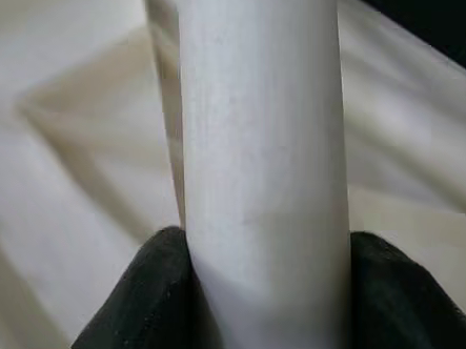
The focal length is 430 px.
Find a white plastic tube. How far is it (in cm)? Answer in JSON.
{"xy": [265, 178], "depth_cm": 7.3}
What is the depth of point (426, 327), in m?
0.061
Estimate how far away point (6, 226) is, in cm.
20.2
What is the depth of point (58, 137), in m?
0.226
